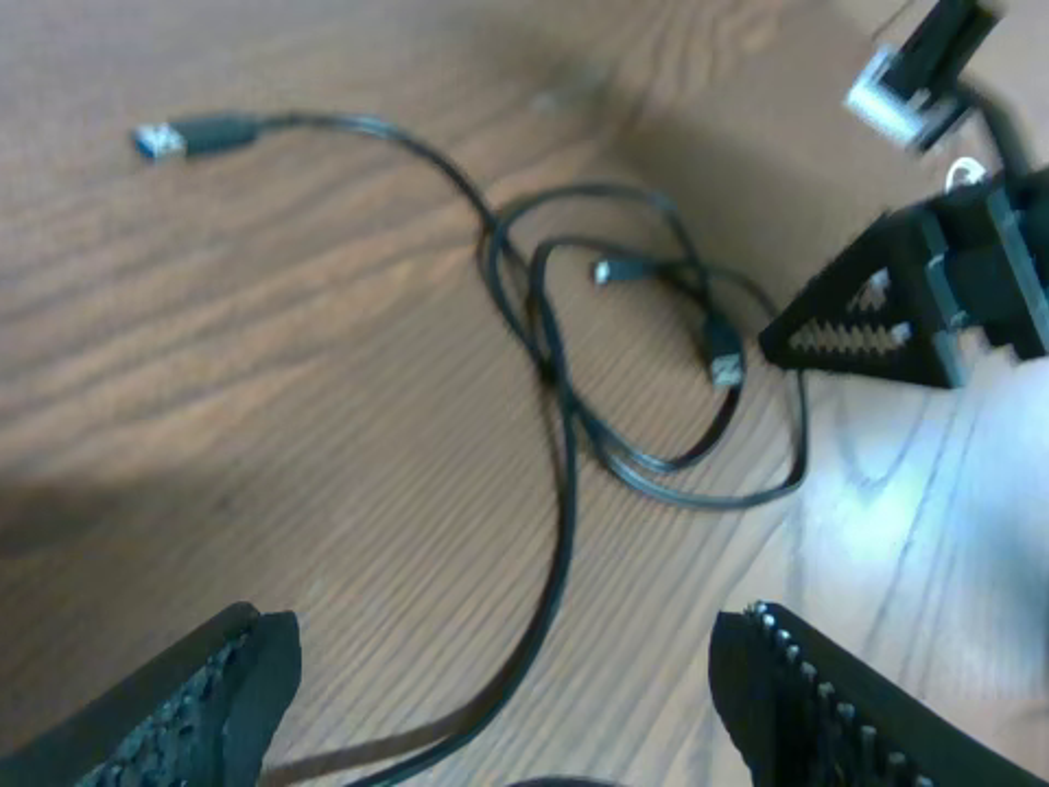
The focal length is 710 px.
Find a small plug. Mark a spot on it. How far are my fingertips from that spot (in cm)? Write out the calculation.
Where the fingertips would meet: pixel (501, 645), depth ≈ 9.5 cm
Small plug: pixel (199, 134), depth ≈ 25.7 cm
Ahead = object depth - fingertip depth = 25.7 - 9.5 = 16.2 cm
Right of the fingertips ≈ -11.1 cm
Down from the fingertips ≈ -12.8 cm
Total distance = sqrt(ahead^2 + right^2 + down^2) = sqrt(16.2^2 + (-11.1)^2 + (-12.8)^2) = 23.4 cm
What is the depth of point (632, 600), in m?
0.256
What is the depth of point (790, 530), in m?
0.315
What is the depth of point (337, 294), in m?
0.257
